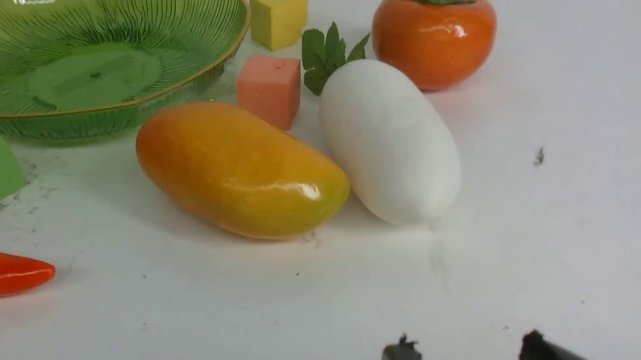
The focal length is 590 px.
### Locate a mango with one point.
(x=240, y=168)

